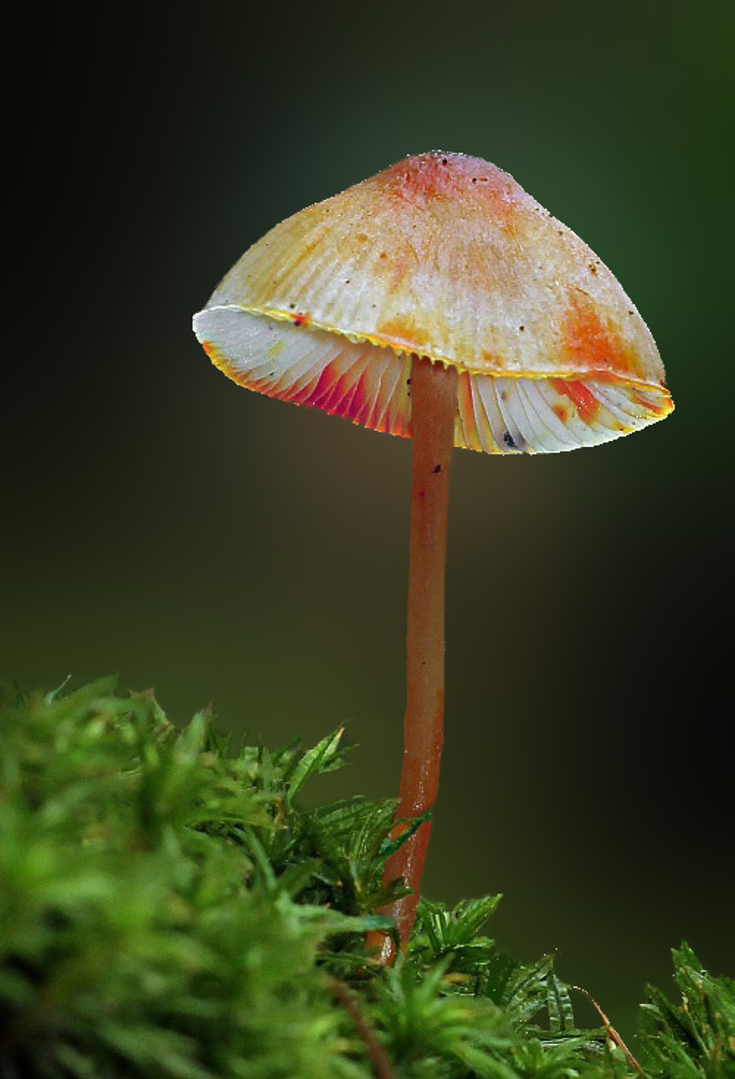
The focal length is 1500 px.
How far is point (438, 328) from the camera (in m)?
0.06
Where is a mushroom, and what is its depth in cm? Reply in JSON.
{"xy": [435, 371], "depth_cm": 7.2}
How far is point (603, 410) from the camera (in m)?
0.08
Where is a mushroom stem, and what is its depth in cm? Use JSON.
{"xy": [425, 628], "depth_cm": 6.9}
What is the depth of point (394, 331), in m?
0.06
